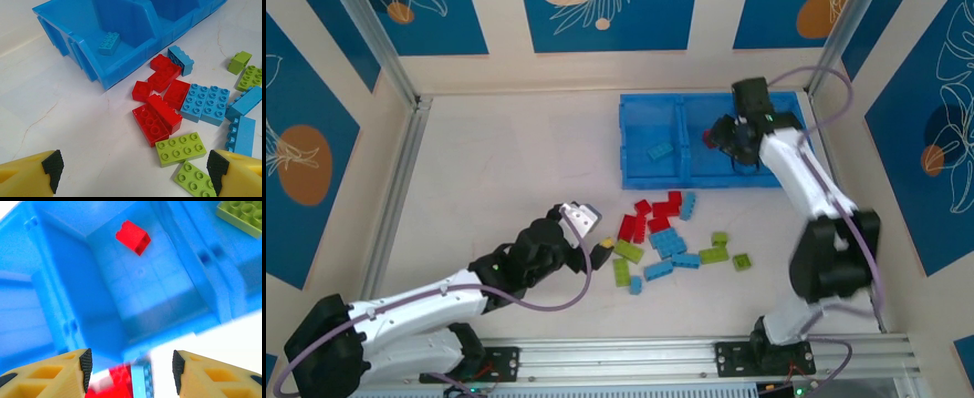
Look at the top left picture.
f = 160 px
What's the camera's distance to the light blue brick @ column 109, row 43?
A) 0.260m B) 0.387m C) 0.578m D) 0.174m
B) 0.387m
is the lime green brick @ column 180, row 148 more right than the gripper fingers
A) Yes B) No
A) Yes
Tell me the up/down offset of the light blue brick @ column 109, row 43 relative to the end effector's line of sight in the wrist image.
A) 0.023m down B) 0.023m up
B) 0.023m up
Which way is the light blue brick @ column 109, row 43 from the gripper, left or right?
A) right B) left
B) left
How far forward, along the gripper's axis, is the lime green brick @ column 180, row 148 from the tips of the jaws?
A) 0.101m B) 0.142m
A) 0.101m
